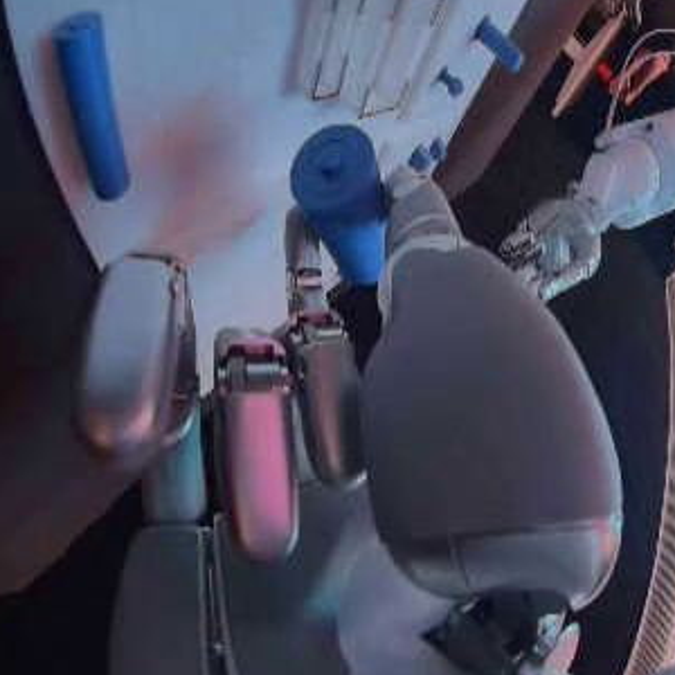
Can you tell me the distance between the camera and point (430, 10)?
11.8 cm

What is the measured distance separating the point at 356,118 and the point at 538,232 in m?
0.291

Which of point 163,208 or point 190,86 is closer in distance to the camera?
point 190,86

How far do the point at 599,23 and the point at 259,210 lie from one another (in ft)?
6.099

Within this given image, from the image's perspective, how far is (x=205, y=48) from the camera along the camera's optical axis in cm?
8.7

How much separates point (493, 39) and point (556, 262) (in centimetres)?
22.8

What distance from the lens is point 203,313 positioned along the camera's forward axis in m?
0.217

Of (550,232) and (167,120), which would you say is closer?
(167,120)

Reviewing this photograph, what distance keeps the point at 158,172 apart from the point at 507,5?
0.996 ft

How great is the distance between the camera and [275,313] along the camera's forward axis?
12.98 inches

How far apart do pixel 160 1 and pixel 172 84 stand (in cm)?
2.7

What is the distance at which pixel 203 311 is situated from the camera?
215 millimetres

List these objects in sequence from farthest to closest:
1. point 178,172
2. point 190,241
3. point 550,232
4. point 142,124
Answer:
point 550,232 > point 190,241 > point 178,172 > point 142,124

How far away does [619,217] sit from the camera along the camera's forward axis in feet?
0.861

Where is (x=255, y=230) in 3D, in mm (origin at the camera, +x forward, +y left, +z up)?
(198, 56, 57)

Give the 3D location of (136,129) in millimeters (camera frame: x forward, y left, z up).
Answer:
(91, 78, 60)

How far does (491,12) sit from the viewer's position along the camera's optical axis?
0.173 m

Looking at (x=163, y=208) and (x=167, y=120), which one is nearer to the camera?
(x=167, y=120)

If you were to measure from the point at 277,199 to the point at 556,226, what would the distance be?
0.350 m

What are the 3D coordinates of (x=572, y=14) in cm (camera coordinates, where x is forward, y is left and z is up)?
(30.5, -41.0, 45.3)

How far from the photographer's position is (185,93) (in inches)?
3.76

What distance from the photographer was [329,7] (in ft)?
0.312

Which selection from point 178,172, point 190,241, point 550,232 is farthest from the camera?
point 550,232
